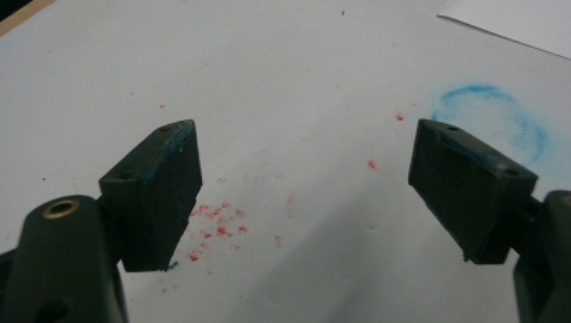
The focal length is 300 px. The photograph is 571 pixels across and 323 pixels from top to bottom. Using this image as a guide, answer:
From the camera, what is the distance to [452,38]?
0.16 m

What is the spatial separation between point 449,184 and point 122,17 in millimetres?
288

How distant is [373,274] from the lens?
0.393 feet

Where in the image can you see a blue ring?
(495, 120)

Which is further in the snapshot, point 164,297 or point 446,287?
point 164,297

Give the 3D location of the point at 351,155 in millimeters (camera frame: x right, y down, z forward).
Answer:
(32, -3, 146)

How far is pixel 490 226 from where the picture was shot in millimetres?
74

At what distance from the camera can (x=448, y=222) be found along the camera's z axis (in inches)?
3.45

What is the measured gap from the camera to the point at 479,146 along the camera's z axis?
0.266 feet

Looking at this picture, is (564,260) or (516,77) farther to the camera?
(516,77)

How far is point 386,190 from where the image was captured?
0.13 meters

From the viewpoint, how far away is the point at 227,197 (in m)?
0.15

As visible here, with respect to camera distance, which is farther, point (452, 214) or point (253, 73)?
point (253, 73)

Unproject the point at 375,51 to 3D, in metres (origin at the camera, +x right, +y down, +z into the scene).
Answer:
(0.052, -0.063, 0.173)

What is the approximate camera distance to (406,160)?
0.14 meters

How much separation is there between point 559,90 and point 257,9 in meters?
0.18

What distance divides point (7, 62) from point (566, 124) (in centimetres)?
40.1

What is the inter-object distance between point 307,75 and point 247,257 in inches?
4.19
